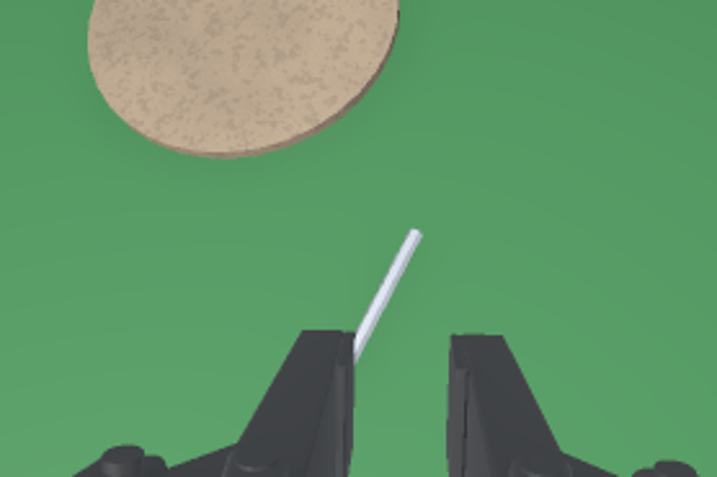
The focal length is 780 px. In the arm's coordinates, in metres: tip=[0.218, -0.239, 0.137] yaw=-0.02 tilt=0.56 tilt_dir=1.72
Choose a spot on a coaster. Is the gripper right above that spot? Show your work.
Coaster: pixel (243, 24)
Spot straight below the gripper: (421, 424)
Offset right in the picture ~ -0.056 m
Offset up in the picture ~ 0.117 m
Picture right, in the arm's axes = (cos(yaw), sin(yaw)) = (cos(-0.02), sin(-0.02)) = (1.000, -0.020)
Picture up, in the arm's axes = (-sin(yaw), cos(yaw)) = (0.020, 1.000)
Move = offset right * picture right + offset up * picture up = -0.056 * (1.000, -0.020) + 0.117 * (0.020, 1.000) = (-0.054, 0.118) m
Goal = tip + move = (0.218, -0.239) + (-0.054, 0.118) = (0.164, -0.121) m
Distance to move = sqrt((-0.054)**2 + 0.118**2) = 0.130 m
Lined up (within 0.02 m)? 0.130 >= 0.02, so no
